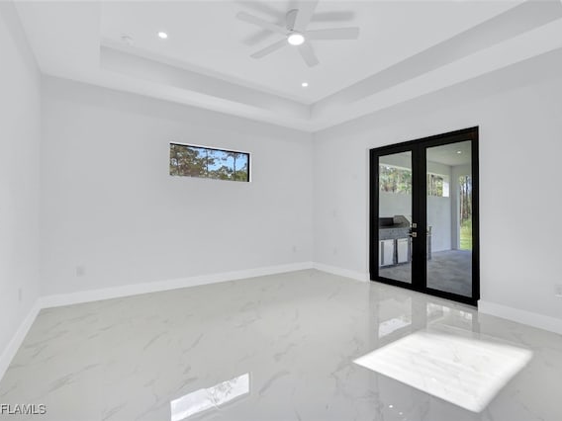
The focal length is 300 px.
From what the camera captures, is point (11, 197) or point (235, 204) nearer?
point (11, 197)

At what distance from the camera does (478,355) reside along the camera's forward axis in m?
2.45

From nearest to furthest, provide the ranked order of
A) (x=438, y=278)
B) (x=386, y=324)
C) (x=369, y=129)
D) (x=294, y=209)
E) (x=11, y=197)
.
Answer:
(x=11, y=197) → (x=386, y=324) → (x=438, y=278) → (x=369, y=129) → (x=294, y=209)

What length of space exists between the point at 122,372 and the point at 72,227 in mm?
2454

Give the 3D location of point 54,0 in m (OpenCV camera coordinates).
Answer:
(-1.84, -1.72, 2.54)

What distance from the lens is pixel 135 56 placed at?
3847mm

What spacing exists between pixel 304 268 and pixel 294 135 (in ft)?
8.81

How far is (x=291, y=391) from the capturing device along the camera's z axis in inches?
78.8

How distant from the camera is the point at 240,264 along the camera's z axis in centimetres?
534

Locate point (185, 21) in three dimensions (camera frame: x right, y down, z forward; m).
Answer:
(-0.98, -1.95, 3.13)

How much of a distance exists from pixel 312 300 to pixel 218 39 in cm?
342

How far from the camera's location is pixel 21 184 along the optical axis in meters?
2.96

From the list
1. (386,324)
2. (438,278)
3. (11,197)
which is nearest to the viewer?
(11,197)

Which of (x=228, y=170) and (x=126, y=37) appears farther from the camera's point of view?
(x=228, y=170)

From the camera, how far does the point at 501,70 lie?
10.9 ft

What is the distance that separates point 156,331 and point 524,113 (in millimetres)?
4510

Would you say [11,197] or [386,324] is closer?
[11,197]

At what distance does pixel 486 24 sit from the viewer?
2947 mm

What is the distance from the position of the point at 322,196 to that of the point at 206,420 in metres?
4.70

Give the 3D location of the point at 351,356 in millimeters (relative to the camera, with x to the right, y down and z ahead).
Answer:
(593, 1215, 2474)

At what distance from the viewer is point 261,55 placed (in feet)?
11.0

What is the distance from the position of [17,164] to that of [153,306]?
2058 mm

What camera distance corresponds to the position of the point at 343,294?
4346 mm
